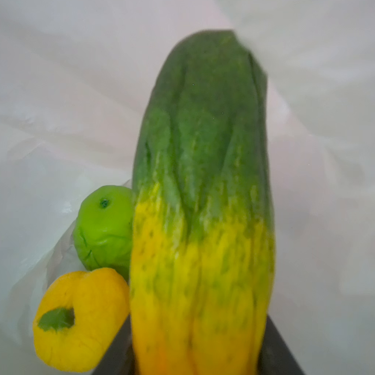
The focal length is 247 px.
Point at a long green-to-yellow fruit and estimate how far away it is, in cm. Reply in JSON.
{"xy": [200, 221], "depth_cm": 6.1}
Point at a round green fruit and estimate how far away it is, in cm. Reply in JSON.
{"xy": [103, 226], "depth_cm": 21.0}
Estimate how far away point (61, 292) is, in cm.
18.1
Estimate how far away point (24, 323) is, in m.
0.221
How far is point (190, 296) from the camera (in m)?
0.059
